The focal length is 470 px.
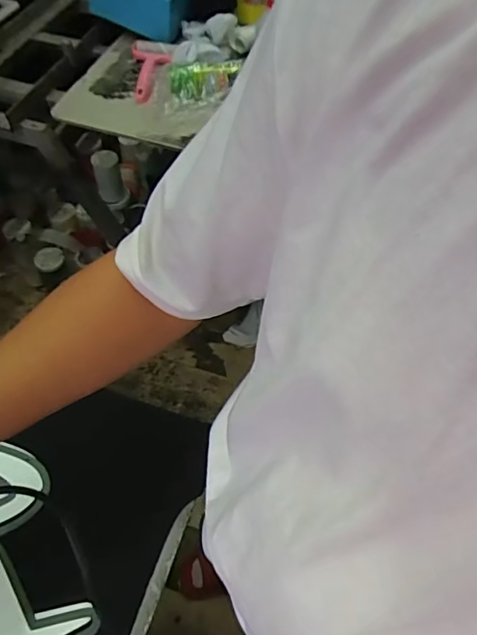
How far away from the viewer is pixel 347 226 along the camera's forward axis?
18.9 cm

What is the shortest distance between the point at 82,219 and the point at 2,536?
1.340m

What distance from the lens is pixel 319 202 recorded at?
0.673 feet

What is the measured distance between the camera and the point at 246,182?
245 millimetres

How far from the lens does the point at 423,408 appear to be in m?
0.173

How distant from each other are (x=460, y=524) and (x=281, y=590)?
13.1cm

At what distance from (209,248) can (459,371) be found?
0.535 feet

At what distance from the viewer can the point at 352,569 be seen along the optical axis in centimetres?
22.6

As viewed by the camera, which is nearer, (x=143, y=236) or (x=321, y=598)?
(x=321, y=598)

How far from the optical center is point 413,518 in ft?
0.638

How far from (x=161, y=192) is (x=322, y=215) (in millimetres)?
142

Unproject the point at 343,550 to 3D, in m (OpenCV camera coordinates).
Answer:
(0.050, 0.112, 0.228)

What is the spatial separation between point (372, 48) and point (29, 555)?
58.5 centimetres

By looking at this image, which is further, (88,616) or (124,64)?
(124,64)

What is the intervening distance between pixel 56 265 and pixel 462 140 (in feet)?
4.959

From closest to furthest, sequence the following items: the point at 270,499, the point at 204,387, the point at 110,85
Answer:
the point at 270,499
the point at 110,85
the point at 204,387

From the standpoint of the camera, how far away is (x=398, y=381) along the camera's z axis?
0.580 feet

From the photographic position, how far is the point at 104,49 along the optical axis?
1.113 m

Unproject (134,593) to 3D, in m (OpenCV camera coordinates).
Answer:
(-0.113, 0.299, 0.512)

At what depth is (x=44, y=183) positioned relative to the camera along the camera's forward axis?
1.754m

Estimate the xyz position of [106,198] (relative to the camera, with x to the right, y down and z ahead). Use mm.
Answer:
(-488, -441, 1753)

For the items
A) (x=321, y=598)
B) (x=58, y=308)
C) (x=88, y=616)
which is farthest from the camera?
(x=88, y=616)

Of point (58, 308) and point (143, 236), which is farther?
point (58, 308)
